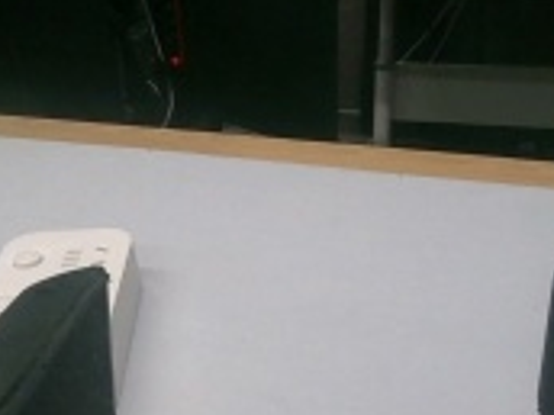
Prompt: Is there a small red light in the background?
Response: Yes, there's a small red light near the top, left of centre.

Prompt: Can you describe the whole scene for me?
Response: A pale bluish-grey surface with a wood-coloured edge fills most of the view, and a white rounded device sits on it at the lower left, partly hidden by a dark gripper finger. Another dark piece just shows at the right edge. Beyond the surface it's dark, with some cables, a small red light and a grey metal frame.

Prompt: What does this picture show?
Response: A pale tabletop with a wood-coloured edge, a white device partly behind a dark gripper finger, and a dark background with cables and a metal frame.

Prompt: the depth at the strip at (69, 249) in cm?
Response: 36.6 centimetres

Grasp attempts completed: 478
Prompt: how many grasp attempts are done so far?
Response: 478 grasp attempts are done.

